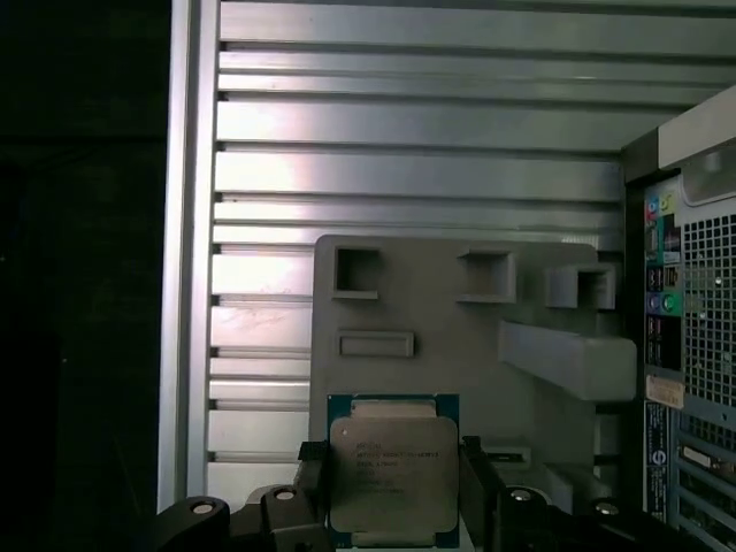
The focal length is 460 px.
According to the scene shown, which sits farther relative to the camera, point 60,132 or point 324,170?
point 60,132

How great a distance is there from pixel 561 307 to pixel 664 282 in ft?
0.229

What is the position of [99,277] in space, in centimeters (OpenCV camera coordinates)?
(-69.4, -0.8, 118.1)

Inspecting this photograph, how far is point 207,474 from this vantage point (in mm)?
347

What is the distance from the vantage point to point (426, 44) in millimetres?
359

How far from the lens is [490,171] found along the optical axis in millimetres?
358

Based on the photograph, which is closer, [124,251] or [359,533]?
[359,533]

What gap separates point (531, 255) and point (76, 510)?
1353mm

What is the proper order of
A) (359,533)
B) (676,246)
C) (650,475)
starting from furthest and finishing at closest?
(650,475)
(676,246)
(359,533)

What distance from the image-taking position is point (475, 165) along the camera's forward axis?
1.173ft

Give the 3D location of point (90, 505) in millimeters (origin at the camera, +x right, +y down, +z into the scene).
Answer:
(-717, 585, 1174)

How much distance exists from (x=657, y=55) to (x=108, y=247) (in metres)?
1.225

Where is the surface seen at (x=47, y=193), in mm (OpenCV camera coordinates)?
(-830, -227, 1178)

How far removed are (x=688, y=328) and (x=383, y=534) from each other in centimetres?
25.6

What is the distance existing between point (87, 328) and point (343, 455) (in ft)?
4.117

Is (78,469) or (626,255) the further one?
(78,469)

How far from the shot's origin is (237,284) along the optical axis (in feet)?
1.154

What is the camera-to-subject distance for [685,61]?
363mm

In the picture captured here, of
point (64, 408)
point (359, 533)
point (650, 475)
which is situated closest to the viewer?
point (359, 533)

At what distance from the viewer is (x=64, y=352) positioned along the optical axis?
3.856 feet

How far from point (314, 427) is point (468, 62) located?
1.008 feet

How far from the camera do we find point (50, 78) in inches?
46.78

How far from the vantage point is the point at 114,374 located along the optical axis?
3.867 ft
